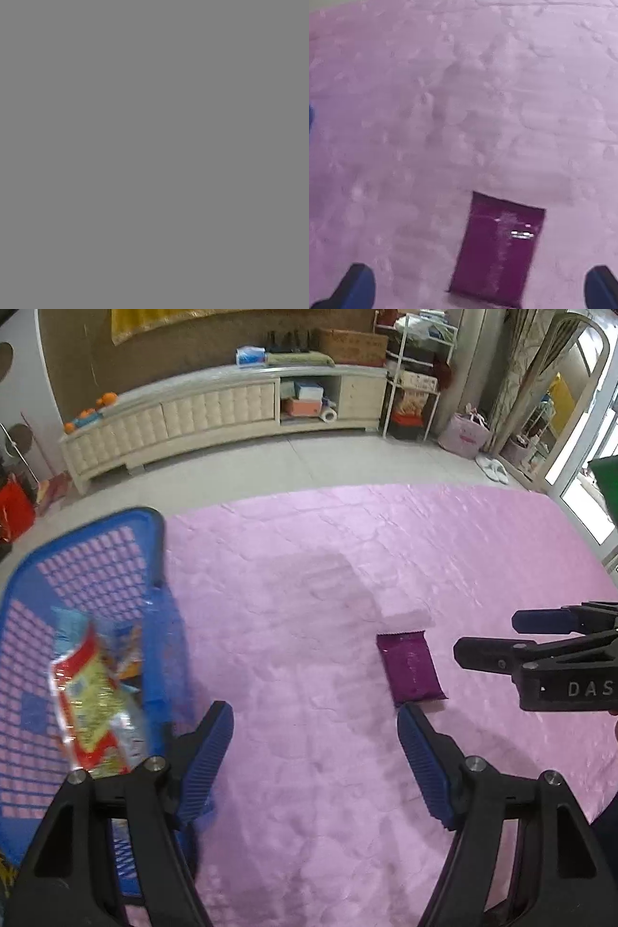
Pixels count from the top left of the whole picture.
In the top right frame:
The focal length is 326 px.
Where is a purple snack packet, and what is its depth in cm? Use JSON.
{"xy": [497, 253], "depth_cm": 21.3}
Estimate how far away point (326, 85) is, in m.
0.312
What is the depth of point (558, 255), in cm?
20.8
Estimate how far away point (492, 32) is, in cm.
28.4
